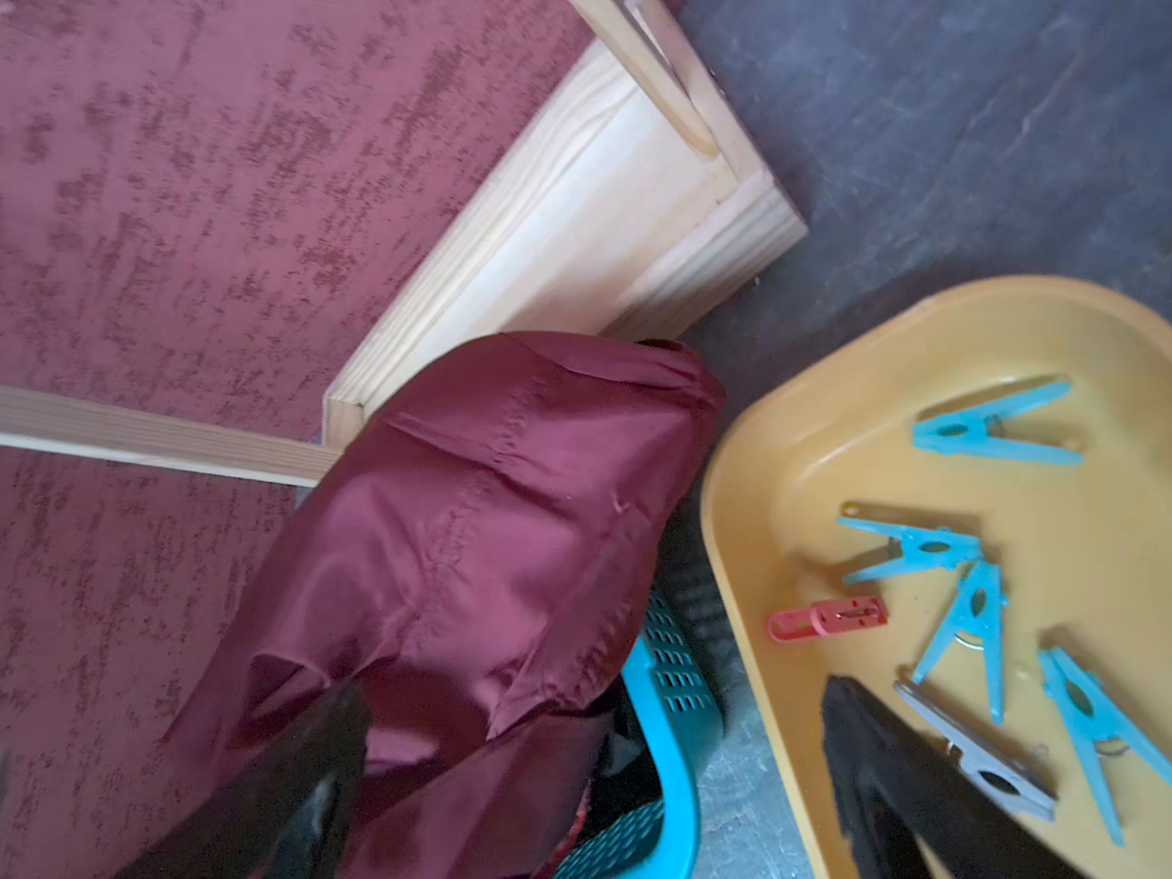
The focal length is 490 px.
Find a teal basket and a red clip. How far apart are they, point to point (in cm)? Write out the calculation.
Teal basket: at (648, 844), depth ≈ 18.7 cm
Red clip: at (843, 614), depth ≈ 21.1 cm
Offset across the image ≈ 11.3 cm
Depth offset = 21.1 - 18.7 = 2.4 cm
Total distance = √(offset across the image² + depth offset²) = √(11.3² + 2.4²) = 11.6 cm
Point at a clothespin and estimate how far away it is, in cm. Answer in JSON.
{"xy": [1092, 718], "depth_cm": 17.3}
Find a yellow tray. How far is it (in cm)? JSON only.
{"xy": [1146, 544], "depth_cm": 17.9}
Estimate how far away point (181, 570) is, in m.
0.718
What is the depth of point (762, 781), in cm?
25.2
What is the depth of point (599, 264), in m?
0.412
